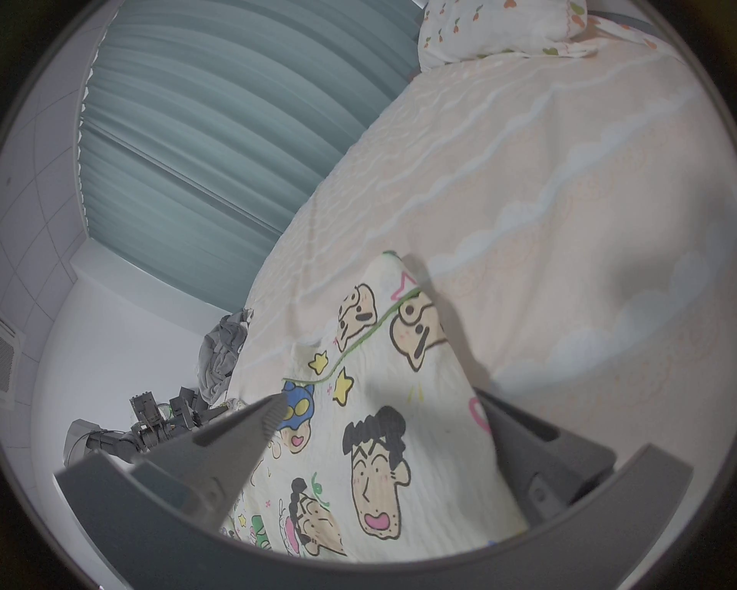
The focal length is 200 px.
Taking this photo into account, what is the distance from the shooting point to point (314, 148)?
0.97 m

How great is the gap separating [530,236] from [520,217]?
14 millimetres

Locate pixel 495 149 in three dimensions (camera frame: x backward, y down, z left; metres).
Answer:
(-0.110, -0.107, -0.094)

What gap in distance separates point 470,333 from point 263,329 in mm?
441

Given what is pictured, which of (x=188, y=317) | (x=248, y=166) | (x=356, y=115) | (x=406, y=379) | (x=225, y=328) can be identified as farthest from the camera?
(x=188, y=317)

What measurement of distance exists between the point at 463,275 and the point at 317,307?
0.535 ft

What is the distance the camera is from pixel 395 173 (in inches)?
8.73

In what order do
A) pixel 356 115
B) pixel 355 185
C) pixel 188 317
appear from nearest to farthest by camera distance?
pixel 355 185, pixel 356 115, pixel 188 317

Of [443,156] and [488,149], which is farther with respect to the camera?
[443,156]

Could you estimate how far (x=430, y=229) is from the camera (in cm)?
13.1

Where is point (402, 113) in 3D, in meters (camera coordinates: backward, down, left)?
(-0.353, -0.414, -0.080)

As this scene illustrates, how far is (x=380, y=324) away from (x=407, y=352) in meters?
0.03

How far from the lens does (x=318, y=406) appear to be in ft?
0.44

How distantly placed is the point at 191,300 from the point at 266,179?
199.9 cm

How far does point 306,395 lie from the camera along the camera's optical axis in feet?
0.47

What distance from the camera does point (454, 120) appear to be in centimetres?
17.0

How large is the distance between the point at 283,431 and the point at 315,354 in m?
0.07

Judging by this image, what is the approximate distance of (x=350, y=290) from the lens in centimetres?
17.7

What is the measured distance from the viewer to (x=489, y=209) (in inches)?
3.87

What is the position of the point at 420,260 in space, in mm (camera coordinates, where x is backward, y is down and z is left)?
(-126, -22, -34)

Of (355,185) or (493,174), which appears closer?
(493,174)

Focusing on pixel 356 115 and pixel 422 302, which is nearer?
pixel 422 302

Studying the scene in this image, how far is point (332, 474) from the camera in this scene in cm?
9.1
